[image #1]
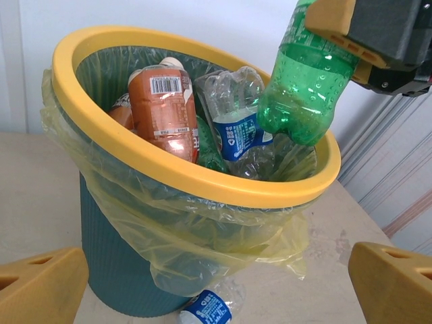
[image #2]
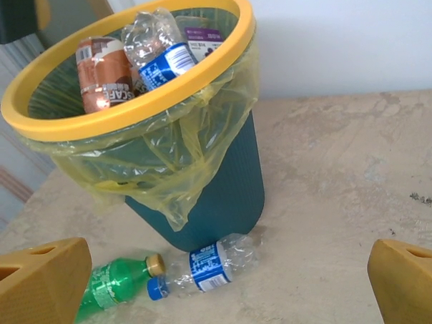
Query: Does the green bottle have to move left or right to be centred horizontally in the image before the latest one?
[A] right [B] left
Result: [B] left
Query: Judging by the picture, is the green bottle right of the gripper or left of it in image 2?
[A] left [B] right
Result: [A] left
